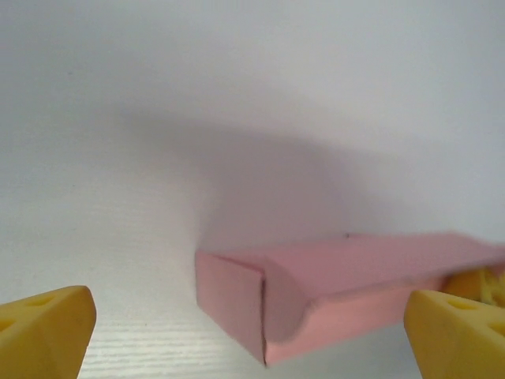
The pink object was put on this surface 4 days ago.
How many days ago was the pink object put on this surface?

4 days ago

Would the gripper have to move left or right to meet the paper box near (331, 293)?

Looks like right.

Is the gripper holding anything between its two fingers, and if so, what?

No, nothing between them

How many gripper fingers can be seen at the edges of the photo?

Two

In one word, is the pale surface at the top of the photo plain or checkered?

Plain

